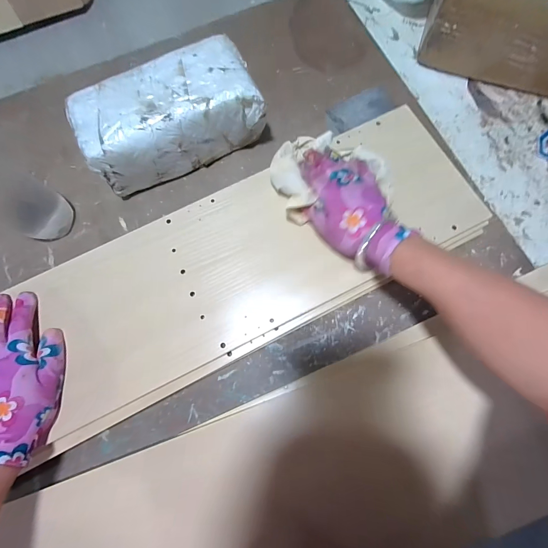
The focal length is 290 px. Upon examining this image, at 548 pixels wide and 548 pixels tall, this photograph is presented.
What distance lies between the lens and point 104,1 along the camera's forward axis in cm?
57.1

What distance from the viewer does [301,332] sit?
0.386 metres

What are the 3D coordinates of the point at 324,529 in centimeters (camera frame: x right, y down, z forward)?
(5.1, 25.7, 29.2)

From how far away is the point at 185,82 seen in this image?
1.191ft

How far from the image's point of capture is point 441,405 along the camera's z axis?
320 millimetres

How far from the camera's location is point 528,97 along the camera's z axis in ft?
1.605

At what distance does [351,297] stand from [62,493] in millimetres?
404

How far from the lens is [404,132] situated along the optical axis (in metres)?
0.405

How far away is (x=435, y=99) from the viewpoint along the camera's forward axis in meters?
0.493

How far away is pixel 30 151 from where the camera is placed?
468 millimetres

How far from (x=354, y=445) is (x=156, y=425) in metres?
0.241

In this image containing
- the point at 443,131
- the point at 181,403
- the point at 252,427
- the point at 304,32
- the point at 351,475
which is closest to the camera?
the point at 351,475

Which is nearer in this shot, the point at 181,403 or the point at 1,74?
the point at 181,403

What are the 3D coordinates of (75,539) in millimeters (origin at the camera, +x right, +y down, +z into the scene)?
(-219, 293, 319)

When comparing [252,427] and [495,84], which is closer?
[252,427]

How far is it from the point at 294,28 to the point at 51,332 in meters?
0.627

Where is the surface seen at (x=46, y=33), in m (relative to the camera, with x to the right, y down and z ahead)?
(-0.429, -0.454, 0.546)

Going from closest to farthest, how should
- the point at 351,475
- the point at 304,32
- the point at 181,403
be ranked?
the point at 351,475
the point at 181,403
the point at 304,32

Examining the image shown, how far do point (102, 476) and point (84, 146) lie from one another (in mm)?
392

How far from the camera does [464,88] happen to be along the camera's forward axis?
49.7 cm

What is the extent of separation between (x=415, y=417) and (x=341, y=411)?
79mm

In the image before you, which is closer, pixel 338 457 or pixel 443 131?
pixel 338 457

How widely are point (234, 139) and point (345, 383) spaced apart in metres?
0.368
